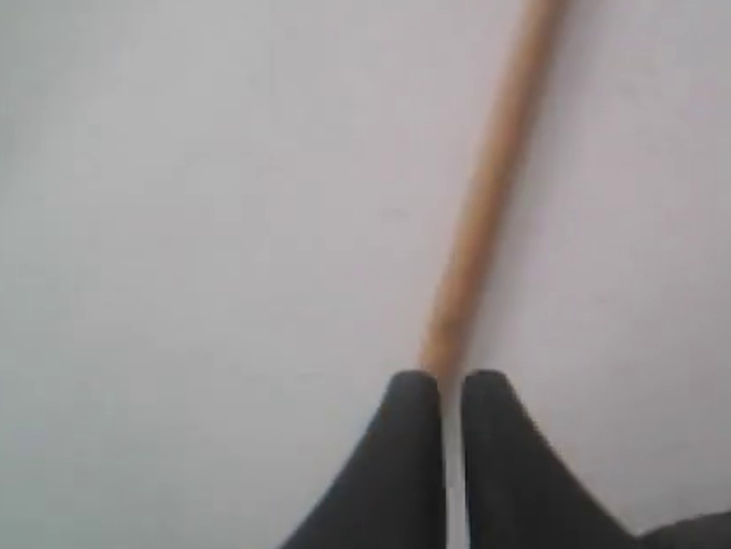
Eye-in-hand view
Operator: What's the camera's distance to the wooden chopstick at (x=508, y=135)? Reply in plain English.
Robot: In this image, the depth of the wooden chopstick at (x=508, y=135) is roughly 19.3 centimetres.
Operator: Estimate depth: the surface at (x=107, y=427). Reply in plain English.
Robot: The depth at the surface at (x=107, y=427) is 21.8 centimetres.
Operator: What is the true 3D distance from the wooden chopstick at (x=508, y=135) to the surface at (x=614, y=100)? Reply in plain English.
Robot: The distance from the wooden chopstick at (x=508, y=135) to the surface at (x=614, y=100) is 2.5 centimetres.
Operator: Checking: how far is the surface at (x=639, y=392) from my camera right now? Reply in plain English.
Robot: The surface at (x=639, y=392) has a depth from the camera of 18.6 centimetres.
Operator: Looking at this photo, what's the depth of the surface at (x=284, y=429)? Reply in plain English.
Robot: The depth at the surface at (x=284, y=429) is 20.7 centimetres.
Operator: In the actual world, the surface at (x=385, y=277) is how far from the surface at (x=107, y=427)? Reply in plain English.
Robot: As the crow flies, the surface at (x=385, y=277) to the surface at (x=107, y=427) is 7.8 centimetres.
